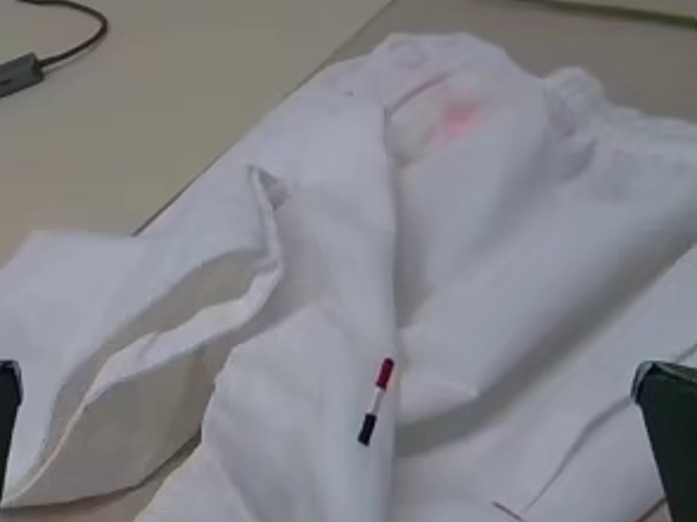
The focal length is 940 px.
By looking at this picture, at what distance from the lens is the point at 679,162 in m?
0.39

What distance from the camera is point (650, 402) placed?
0.11 metres

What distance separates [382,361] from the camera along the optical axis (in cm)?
31.3

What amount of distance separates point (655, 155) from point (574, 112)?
48 mm

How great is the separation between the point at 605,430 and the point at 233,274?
133 mm

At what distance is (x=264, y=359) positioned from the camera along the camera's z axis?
0.31m

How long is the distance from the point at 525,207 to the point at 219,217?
12.4 cm

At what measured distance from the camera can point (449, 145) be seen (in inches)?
16.38

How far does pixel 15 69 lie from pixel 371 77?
11.46 inches

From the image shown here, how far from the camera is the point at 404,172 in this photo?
0.41 meters

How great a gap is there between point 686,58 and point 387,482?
0.30 metres

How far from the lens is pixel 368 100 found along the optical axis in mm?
458

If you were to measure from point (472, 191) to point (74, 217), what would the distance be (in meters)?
0.23

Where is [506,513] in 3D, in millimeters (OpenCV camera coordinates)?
(47, 76, 282)

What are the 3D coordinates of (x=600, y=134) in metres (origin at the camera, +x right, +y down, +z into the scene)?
(0.106, -0.053, 0.420)

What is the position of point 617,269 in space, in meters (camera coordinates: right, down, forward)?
(0.096, 0.003, 0.353)

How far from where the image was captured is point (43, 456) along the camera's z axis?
0.33 m

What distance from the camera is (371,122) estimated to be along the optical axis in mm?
422
